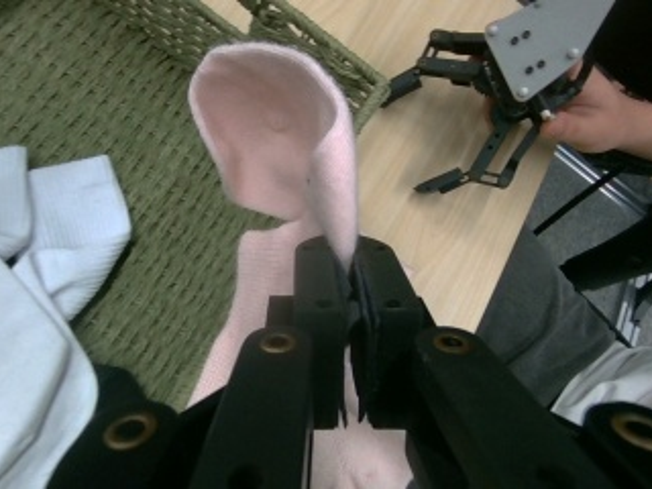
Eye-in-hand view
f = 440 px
Query: What is the depth value of the pink sock at pixel (294, 143)?
A: 6.6 centimeters B: 13.9 centimeters
Result: B
Query: What is the depth value of the spot at (400, 355)?
A: 16.9 centimeters B: 35.3 centimeters C: 8.1 centimeters D: 73.6 centimeters
Result: C
Query: What is the depth value of the spot at (375, 373)?
A: 8.2 centimeters B: 4.6 centimeters
Result: A
Query: What is the depth value of the spot at (426, 72)?
A: 36.4 centimeters B: 72.3 centimeters
Result: A
